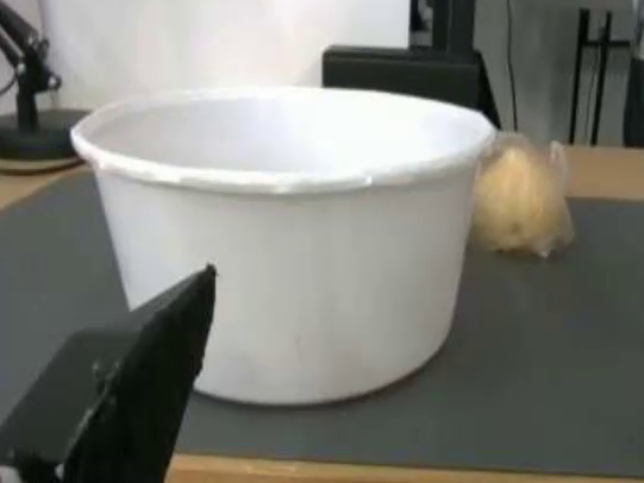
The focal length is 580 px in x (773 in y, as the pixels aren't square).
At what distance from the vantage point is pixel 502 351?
343 millimetres

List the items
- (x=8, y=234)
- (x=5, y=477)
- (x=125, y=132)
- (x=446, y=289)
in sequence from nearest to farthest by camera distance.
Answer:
1. (x=5, y=477)
2. (x=446, y=289)
3. (x=125, y=132)
4. (x=8, y=234)

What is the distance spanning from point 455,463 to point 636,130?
2303mm

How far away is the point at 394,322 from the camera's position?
29.5cm

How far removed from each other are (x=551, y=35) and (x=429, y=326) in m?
2.902

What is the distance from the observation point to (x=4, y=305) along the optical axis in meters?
0.404

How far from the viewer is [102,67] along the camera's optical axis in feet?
3.067

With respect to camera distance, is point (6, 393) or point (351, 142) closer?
point (6, 393)

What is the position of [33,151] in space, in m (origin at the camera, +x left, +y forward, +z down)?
(0.333, 0.725, -0.077)

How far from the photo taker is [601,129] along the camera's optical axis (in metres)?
2.852

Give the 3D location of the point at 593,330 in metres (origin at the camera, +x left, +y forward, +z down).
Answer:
(-0.177, 0.359, 0.043)

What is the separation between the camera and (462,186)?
0.948 feet

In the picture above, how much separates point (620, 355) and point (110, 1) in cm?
82.1

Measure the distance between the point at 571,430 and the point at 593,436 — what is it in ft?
0.035

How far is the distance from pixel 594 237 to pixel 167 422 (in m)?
0.472

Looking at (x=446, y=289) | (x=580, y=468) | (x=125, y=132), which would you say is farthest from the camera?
(x=125, y=132)

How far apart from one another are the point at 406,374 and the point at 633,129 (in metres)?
2.273

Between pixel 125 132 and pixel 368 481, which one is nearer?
pixel 368 481

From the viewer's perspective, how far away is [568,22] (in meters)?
2.820

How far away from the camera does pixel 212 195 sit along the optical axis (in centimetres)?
25.5

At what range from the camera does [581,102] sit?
2.843 metres

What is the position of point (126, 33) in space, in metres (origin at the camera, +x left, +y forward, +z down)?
(0.285, 0.918, -0.229)

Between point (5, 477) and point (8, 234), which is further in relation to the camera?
point (8, 234)
